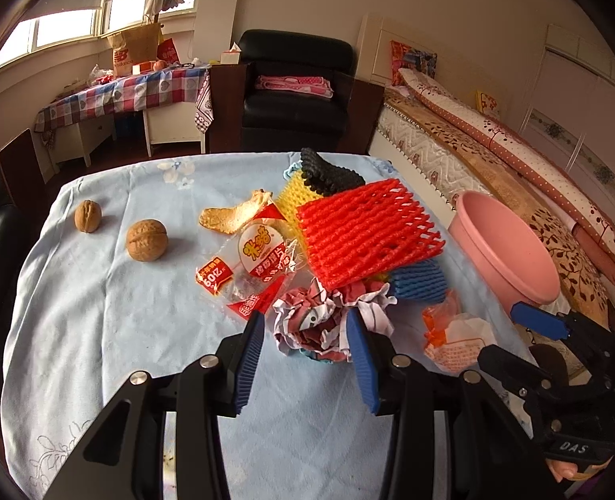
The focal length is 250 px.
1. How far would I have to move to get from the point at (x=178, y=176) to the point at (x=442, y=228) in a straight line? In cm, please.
33.8
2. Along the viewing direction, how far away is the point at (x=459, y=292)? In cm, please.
21.7
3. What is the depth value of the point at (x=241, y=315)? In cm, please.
15.3
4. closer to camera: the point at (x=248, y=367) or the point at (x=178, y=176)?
point at (x=248, y=367)
